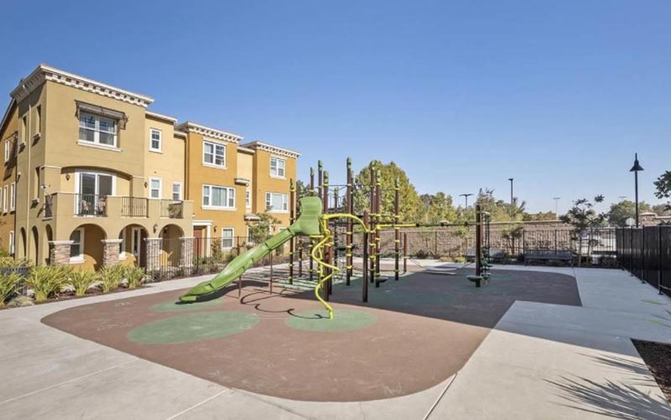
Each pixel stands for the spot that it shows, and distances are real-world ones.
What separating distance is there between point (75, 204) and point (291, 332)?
15243 mm

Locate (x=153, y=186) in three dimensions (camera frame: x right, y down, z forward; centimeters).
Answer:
(-1125, -145, 2145)

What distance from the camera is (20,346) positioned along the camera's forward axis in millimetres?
6676

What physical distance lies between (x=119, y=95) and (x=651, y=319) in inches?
937

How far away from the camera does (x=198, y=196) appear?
23.3m

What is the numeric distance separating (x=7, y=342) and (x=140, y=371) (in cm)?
386

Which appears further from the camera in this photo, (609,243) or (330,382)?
(609,243)

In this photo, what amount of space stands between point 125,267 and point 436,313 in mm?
12299

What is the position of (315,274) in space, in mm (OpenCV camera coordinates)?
(-967, 3168, 16984)

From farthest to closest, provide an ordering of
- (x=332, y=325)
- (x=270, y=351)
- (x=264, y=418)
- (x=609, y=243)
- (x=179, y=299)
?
(x=609, y=243), (x=179, y=299), (x=332, y=325), (x=270, y=351), (x=264, y=418)

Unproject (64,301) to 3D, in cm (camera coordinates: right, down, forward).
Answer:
(-859, 289, 1096)

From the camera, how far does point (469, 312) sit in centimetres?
927

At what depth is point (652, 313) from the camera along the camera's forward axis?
902cm

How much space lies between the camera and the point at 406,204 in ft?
135

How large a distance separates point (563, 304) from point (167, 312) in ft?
36.8

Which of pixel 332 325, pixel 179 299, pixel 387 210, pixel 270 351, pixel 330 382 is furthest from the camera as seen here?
pixel 387 210

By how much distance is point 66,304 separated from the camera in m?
10.5

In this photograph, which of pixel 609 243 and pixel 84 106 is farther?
pixel 609 243

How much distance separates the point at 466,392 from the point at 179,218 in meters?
19.4

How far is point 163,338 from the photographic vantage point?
7.11 m

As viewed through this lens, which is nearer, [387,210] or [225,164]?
[225,164]

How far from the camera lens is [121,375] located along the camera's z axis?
522 cm

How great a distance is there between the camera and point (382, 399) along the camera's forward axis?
4.43 metres
